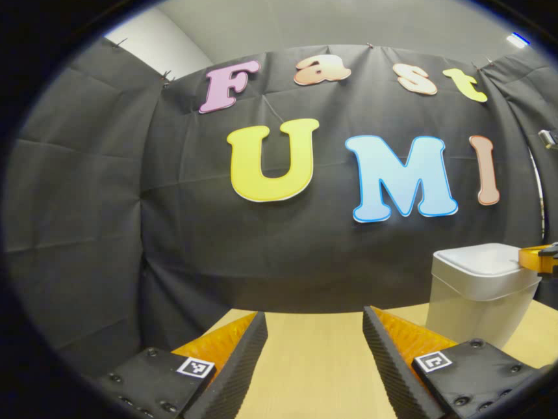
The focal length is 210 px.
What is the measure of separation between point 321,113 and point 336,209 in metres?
0.287

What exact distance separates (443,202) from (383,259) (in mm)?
222

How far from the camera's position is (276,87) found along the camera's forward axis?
0.517 meters

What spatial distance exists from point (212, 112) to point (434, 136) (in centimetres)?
64.4

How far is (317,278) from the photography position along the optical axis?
0.479 meters

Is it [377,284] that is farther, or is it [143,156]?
[143,156]

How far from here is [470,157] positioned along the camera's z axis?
1.211 ft

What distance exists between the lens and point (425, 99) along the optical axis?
0.407m

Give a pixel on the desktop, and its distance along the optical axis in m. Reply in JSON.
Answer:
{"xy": [310, 371], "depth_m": 0.235}

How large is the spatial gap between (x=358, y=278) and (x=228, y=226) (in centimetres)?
36.5

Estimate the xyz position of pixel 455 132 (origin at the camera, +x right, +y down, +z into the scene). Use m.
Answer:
(0.475, -0.259, 0.382)

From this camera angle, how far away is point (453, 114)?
382mm

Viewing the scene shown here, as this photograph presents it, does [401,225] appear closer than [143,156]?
Yes

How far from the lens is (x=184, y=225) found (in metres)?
0.571

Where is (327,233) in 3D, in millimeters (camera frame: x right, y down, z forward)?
(113, 65, 472)

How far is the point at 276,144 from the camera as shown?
50.6 centimetres

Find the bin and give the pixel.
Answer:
(478, 293)

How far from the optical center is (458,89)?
368 mm
